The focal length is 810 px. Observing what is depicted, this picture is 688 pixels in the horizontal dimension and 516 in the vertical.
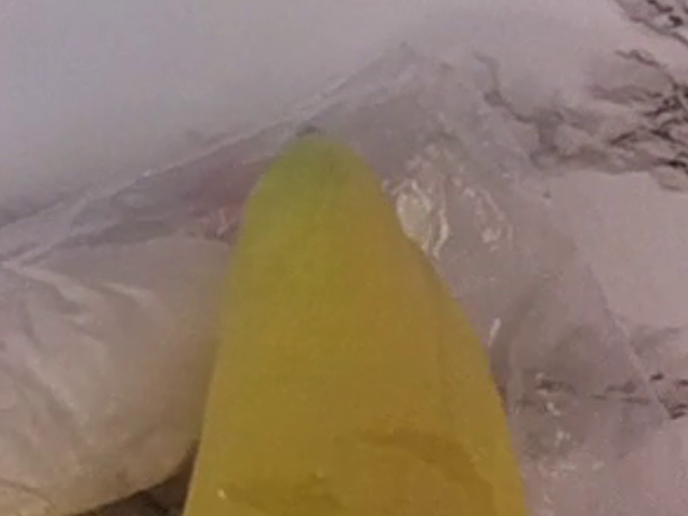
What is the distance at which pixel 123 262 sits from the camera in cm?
13.5

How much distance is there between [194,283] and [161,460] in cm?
3.0

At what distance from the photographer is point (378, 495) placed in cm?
10.2

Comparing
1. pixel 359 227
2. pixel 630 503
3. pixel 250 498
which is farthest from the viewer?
pixel 630 503

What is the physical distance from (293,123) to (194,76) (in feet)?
0.08

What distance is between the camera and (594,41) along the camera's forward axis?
0.17 metres

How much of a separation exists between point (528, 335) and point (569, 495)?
0.04 meters

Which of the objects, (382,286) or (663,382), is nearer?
(382,286)

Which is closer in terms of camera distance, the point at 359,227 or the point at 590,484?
the point at 359,227

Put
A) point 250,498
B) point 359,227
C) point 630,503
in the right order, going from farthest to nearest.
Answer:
1. point 630,503
2. point 359,227
3. point 250,498

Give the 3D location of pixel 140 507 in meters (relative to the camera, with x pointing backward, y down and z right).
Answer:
(-0.138, 0.045, -0.036)

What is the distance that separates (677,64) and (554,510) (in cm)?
10.1

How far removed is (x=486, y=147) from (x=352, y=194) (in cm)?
5.4

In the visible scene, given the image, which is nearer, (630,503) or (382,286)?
(382,286)

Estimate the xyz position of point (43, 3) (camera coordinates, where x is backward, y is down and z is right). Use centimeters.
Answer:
(-18.1, -6.2, -7.2)

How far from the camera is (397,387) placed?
110 millimetres

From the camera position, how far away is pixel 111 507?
0.14m

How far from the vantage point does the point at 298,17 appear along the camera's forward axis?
177mm

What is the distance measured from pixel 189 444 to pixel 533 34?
0.374 feet

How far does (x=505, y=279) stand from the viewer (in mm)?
168

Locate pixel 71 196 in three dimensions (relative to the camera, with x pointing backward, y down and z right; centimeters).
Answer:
(-17.5, -1.4, -6.1)

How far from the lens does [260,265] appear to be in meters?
0.12

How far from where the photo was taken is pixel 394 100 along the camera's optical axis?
0.17 meters
